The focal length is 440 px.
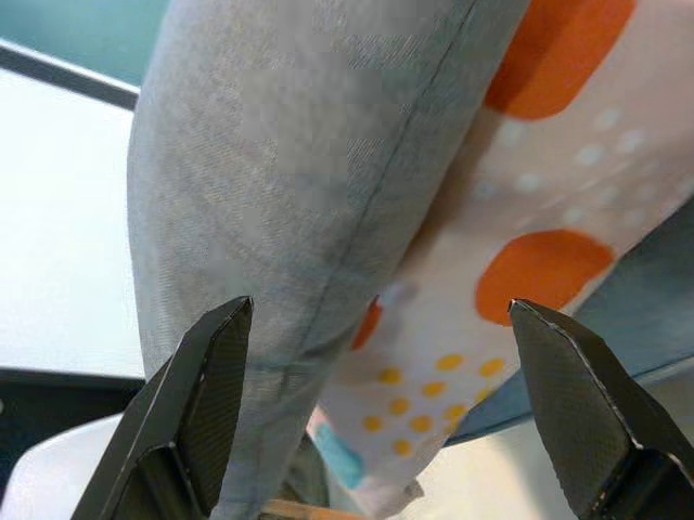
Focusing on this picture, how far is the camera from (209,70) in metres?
0.150

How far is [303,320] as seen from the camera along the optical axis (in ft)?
0.542

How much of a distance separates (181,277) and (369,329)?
10.7 cm

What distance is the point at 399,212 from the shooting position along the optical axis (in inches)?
6.03

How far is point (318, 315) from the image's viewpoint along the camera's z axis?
0.547 feet

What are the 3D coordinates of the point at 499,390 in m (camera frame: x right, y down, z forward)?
(0.110, 0.098, 0.305)

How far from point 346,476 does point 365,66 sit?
0.304 meters

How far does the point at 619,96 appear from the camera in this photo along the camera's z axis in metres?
0.170

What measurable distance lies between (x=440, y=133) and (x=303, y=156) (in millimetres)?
45

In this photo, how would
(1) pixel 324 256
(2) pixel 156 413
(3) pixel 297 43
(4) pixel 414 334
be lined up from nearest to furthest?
1. (2) pixel 156 413
2. (3) pixel 297 43
3. (1) pixel 324 256
4. (4) pixel 414 334

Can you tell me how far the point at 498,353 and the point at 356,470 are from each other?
14.9 centimetres

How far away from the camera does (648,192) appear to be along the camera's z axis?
7.96 inches

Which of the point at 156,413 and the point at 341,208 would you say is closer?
the point at 156,413

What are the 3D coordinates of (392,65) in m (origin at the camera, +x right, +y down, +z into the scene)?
(0.013, -0.051, 0.119)

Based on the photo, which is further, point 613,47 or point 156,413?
point 613,47

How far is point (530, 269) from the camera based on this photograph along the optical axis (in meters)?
0.218

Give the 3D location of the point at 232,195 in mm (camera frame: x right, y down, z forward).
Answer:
(-39, -20, 155)

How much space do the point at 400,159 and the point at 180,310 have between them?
4.22 inches

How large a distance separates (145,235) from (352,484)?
0.251m

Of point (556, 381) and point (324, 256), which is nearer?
point (556, 381)

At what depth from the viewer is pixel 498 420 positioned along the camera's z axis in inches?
12.75

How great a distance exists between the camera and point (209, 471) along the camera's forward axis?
0.261 feet

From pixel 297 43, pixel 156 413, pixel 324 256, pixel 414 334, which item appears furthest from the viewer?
pixel 414 334
